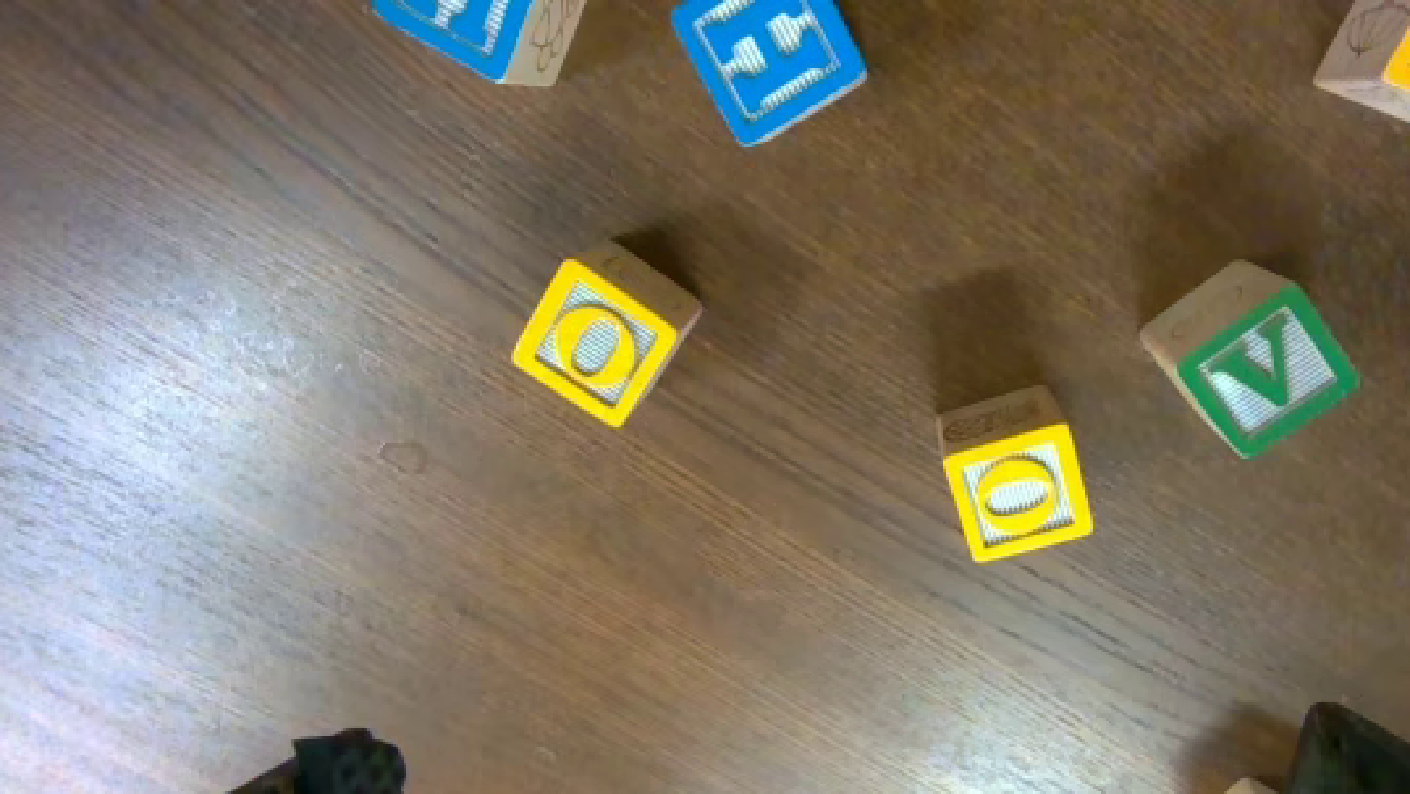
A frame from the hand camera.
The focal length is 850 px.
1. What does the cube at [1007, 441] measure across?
about 1.2 inches
